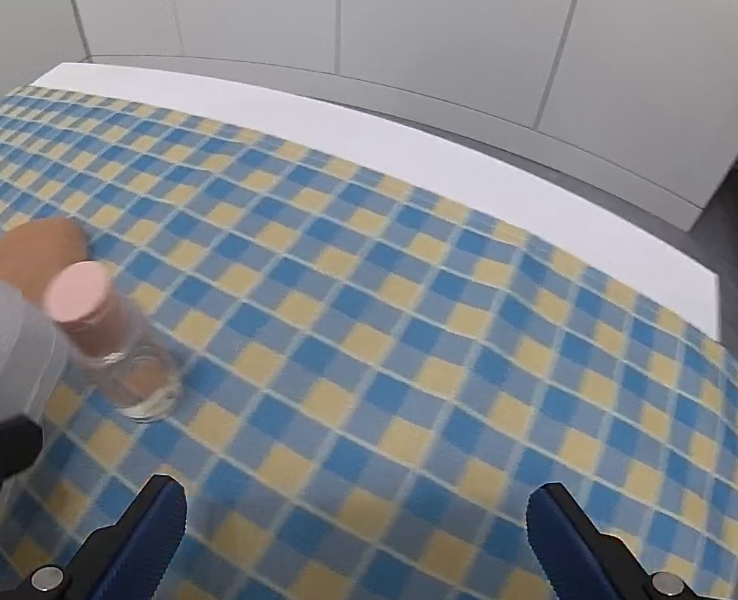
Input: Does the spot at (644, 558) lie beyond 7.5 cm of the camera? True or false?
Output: true
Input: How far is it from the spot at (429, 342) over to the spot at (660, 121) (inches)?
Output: Best guess: 36.8 in.
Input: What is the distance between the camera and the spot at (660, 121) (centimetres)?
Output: The depth is 77.9 cm.
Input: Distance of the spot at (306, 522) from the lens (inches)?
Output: 5.1 in or so.
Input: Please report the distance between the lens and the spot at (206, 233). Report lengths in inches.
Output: About 7.8 in.
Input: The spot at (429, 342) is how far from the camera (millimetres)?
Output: The spot at (429, 342) sits about 170 mm away.
